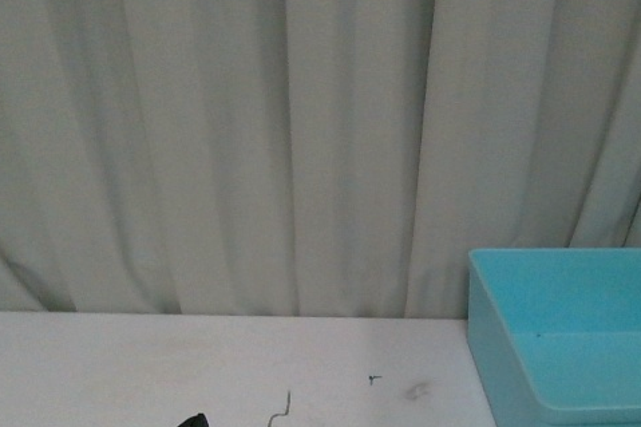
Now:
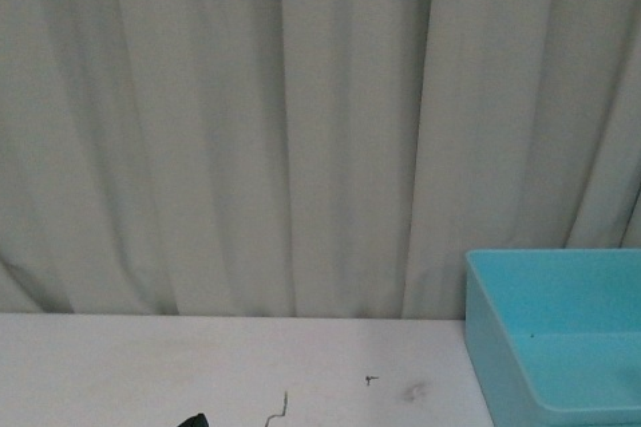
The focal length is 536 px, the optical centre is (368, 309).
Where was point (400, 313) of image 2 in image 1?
[403, 312]
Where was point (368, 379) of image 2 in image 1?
[371, 378]
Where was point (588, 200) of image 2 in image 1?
[591, 199]
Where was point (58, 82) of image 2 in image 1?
[61, 81]
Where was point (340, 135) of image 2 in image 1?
[343, 134]
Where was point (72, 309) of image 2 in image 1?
[75, 308]
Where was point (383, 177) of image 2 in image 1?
[386, 176]
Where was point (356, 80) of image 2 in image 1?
[359, 79]
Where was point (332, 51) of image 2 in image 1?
[335, 50]
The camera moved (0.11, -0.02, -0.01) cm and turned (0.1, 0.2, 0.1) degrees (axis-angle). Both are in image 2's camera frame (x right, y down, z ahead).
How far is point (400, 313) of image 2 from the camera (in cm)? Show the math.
In image 1: (403, 312)
Lens distortion: small
With the camera's turn undone = (403, 312) rotated by (-0.1, -0.2, -0.1) degrees = (401, 313)
Disparity in x = 401 - 400 = 1 px, too small to triangulate
Depth ≈ 61.7 cm
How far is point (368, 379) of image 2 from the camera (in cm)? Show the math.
In image 1: (371, 378)
Lens distortion: small
With the camera's turn undone = (371, 378) rotated by (-0.1, -0.2, -0.1) degrees = (369, 379)
Disparity in x = 369 - 368 = 1 px, too small to triangulate
Depth ≈ 52.6 cm
